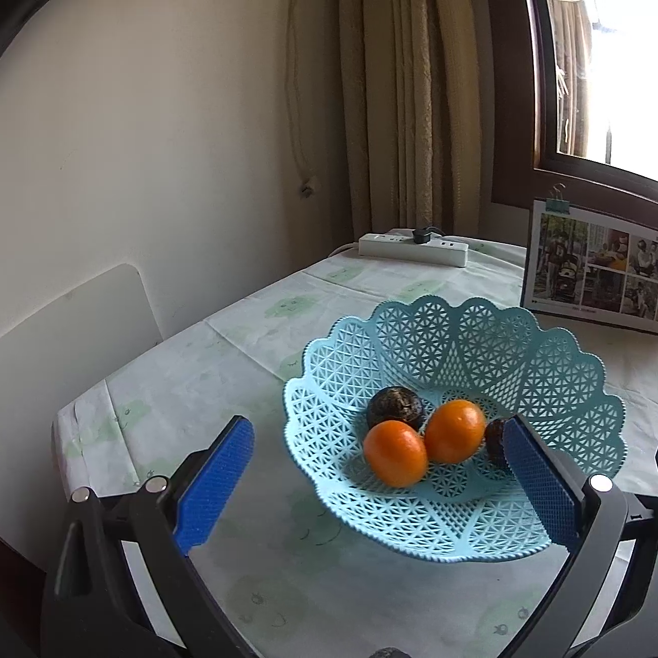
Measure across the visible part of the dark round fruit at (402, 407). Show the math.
Physical span ≈ 3.9 cm
Opposite edges: (367, 406), (424, 409)
Span in pixels = √((424 − 367)² + (409 − 406)²) = 57 px
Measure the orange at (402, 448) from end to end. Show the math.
Physical span ≈ 3.3 cm
Opposite edges: (371, 468), (421, 438)
Span in pixels = √((421 − 371)² + (468 − 438)²) = 58 px
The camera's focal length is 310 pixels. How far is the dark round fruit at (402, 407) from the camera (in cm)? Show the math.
Depth = focal length × physical span / span in pixels = 310 × 3.9 / 57 = 21.2 cm
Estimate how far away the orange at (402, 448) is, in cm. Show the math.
Depth = focal length × physical span / span in pixels = 310 × 3.3 / 58 = 17.6 cm
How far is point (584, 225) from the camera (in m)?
0.31
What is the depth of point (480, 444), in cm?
17.6
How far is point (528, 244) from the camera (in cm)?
34.1
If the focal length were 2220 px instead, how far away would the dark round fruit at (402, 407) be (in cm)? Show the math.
Depth = focal length × physical span / span in pixels = 2220 × 3.9 / 57 = 151.9 cm
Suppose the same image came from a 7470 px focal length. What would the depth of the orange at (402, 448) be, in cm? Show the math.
Depth = focal length × physical span / span in pixels = 7470 × 3.3 / 58 = 425.0 cm
